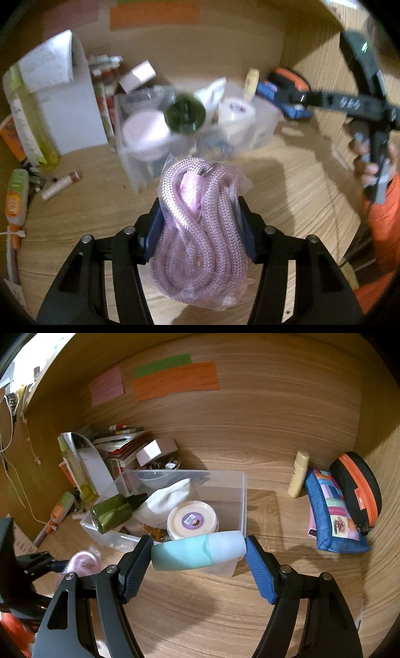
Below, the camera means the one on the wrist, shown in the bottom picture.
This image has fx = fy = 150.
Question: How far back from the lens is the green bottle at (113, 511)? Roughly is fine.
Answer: 18 cm

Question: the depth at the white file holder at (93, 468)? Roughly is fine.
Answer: 32 cm

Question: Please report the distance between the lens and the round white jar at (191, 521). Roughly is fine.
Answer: 20 cm

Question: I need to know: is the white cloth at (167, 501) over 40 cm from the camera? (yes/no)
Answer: No

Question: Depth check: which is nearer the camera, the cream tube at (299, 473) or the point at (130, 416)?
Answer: The cream tube at (299, 473)

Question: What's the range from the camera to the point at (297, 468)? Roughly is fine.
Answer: 25 cm

